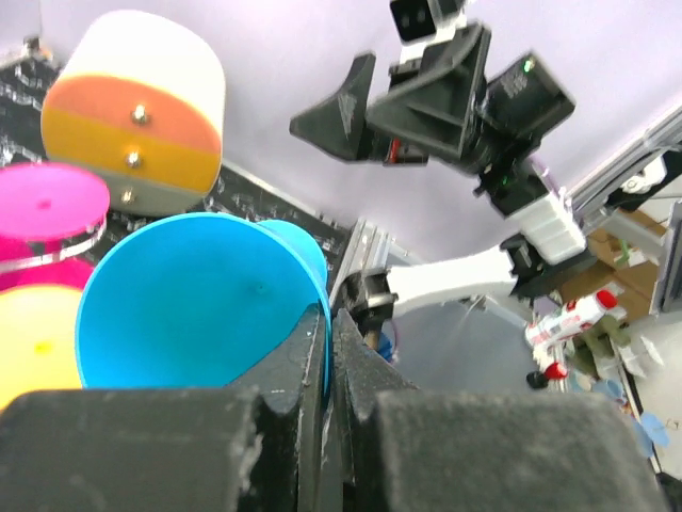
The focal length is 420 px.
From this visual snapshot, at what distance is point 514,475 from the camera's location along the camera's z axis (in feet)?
0.097

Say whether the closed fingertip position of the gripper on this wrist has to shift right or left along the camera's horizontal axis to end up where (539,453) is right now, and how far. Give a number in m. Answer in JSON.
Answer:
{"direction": "right", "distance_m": 0.017}

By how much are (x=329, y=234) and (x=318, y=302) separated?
0.745 meters

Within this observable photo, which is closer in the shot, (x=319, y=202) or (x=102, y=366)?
(x=102, y=366)

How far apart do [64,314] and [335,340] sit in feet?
0.654

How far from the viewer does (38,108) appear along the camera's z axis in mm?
726

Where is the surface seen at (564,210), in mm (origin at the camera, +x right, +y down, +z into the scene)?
(274, -57, 492)

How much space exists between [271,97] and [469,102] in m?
0.543

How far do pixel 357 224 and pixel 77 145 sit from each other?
0.548 meters

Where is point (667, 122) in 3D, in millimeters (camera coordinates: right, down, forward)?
(504, -206, 621)

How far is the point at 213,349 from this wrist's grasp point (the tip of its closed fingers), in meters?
0.054

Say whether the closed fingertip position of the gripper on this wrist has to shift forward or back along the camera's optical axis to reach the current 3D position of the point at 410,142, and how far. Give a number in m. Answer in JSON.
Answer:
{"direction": "forward", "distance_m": 0.144}

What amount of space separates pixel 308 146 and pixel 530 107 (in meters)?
0.518

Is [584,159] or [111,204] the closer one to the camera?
[111,204]

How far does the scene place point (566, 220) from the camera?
51.0 cm

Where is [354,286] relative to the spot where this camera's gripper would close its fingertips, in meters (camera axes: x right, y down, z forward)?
(0.034, 0.024, 0.494)

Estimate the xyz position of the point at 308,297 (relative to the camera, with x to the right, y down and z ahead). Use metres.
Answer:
(-0.009, 0.014, 0.158)

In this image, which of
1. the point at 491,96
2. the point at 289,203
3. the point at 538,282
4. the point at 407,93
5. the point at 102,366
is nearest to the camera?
the point at 102,366

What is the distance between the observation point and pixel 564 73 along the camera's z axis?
630 millimetres

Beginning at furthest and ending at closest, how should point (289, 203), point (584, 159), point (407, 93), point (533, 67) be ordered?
point (289, 203) > point (584, 159) > point (533, 67) > point (407, 93)

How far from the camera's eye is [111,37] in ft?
1.785

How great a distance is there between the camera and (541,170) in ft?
1.478

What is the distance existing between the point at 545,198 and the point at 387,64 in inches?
14.36

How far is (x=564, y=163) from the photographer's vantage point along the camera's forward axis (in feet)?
2.386

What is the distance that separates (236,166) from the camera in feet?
2.848

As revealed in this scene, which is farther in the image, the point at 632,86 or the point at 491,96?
the point at 632,86

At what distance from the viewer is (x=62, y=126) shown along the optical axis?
53.4cm
